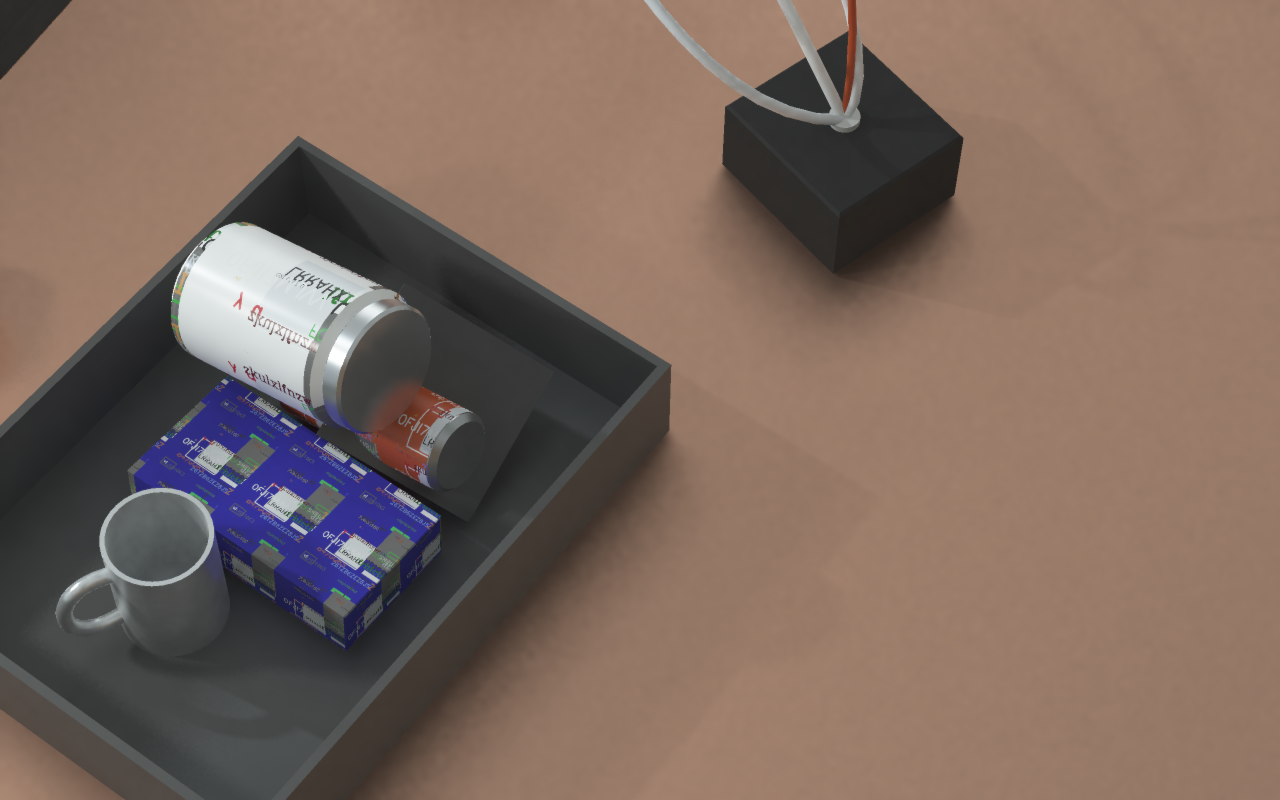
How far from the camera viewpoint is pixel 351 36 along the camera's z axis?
2030 millimetres

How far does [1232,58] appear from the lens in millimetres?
2026

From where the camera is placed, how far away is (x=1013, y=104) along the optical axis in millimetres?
2002

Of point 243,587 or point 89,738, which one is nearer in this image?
point 89,738

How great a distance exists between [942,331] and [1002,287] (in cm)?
5.5

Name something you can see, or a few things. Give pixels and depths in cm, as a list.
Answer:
- mug (153, 553): 177.4 cm

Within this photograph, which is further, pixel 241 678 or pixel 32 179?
pixel 32 179

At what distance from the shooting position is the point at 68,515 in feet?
5.940

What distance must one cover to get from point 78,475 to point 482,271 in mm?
285

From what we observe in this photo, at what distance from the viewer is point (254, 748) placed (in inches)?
67.83

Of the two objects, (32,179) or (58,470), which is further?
(32,179)

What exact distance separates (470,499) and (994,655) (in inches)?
13.25

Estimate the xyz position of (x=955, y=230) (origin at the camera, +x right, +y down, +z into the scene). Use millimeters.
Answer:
(211, -113, 1942)

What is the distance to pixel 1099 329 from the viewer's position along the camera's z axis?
1.898 m

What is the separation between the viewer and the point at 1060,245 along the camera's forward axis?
193.6 cm

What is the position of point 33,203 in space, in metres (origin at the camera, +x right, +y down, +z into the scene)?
(-0.407, -0.132, 1.948)

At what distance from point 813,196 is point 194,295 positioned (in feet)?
1.338

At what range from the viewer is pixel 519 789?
171.3 cm
